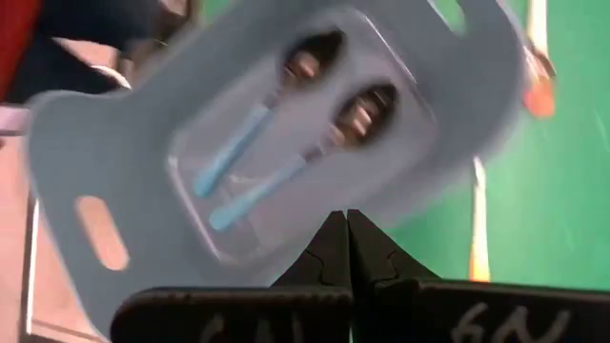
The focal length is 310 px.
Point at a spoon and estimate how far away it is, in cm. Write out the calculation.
Position in the image: (312, 55)
Edge pixels: (196, 176), (338, 30)
Span in the image = √((338 - 196)² + (176 - 30)²) = 204 px
Real span ≈ 18.9 cm
Distance from the camera = focal length × real span / span in the image = 310 × 18.9 / 204 = 28.7 cm
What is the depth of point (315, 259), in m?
0.070
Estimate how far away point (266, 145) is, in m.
0.286
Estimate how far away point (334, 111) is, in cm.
26.7
